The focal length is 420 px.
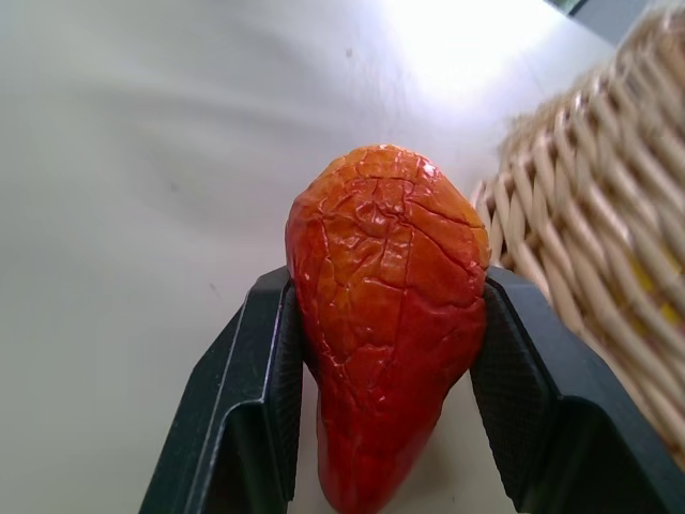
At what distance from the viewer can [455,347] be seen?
7.4 centimetres

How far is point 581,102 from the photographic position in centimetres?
13.1

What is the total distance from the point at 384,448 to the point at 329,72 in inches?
7.35

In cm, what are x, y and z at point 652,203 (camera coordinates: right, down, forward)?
(7.4, -1.2, 9.7)

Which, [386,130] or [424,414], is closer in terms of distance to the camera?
[424,414]

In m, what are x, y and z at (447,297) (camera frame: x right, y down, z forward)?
(0.019, 0.007, 0.073)

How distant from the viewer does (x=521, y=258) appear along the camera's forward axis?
0.412ft

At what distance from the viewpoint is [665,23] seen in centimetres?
11.4

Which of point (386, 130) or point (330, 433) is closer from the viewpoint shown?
point (330, 433)

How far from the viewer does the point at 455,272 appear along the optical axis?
0.246 ft

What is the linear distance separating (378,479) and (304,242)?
0.143 feet

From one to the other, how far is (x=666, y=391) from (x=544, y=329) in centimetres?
5.4

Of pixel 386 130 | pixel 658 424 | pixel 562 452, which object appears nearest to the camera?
pixel 562 452

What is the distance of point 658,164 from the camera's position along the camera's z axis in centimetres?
9.8

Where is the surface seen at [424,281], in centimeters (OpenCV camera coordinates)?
(1.5, 0.4, 7.3)

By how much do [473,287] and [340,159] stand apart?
0.120 ft

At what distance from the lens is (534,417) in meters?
0.06

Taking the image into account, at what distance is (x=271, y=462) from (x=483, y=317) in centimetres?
4.4

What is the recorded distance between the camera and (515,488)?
0.07 meters

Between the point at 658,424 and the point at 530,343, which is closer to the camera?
the point at 530,343

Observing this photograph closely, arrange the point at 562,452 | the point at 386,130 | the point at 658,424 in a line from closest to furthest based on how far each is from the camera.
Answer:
the point at 562,452 < the point at 658,424 < the point at 386,130

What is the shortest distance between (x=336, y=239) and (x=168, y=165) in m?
0.08

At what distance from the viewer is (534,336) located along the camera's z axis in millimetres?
66
